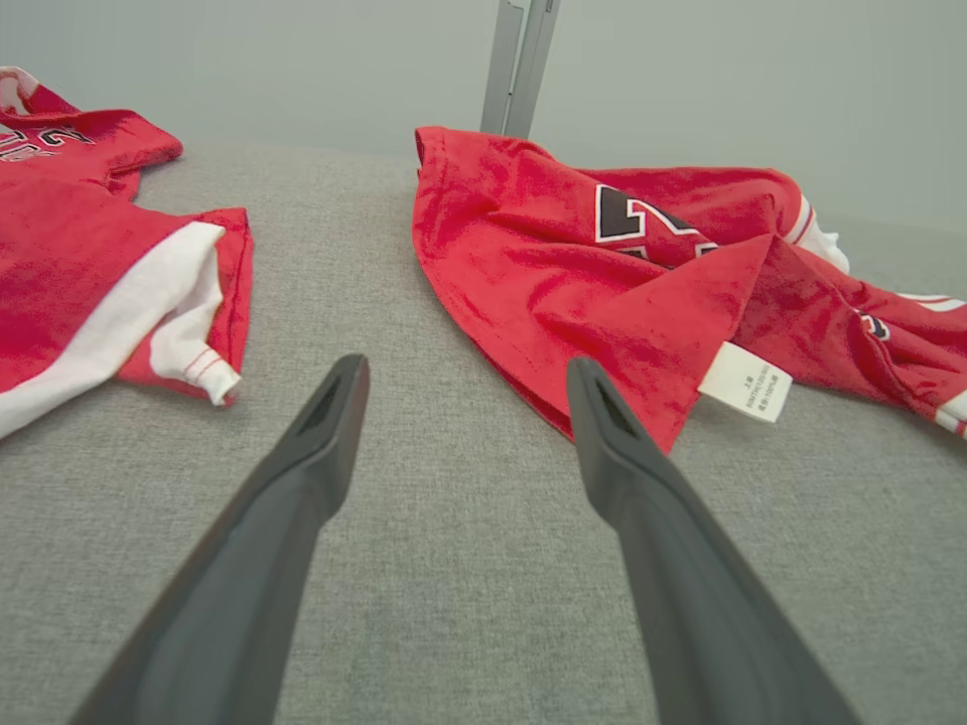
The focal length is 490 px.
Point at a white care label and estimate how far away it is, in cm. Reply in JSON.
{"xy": [745, 381], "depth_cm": 20.8}
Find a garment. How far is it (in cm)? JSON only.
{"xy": [727, 270], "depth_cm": 22.8}
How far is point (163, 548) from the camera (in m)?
0.154
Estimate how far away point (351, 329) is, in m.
0.234
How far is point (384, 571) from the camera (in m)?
0.159
